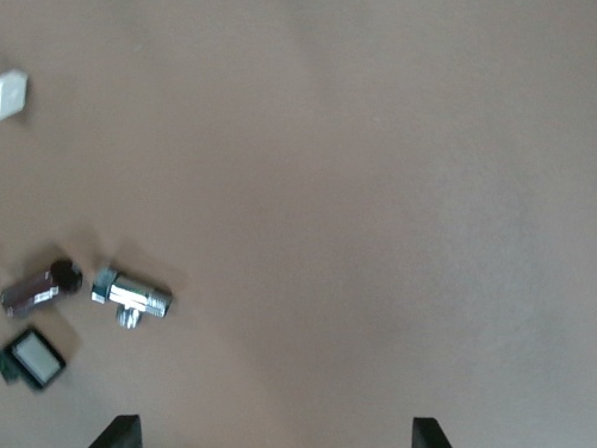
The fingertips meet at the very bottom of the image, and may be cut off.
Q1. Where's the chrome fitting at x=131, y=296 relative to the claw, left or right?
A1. Left.

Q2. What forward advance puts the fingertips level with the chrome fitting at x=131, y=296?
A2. ~19.4 centimeters.

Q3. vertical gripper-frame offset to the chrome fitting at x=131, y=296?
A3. Up by 2.4 centimeters.

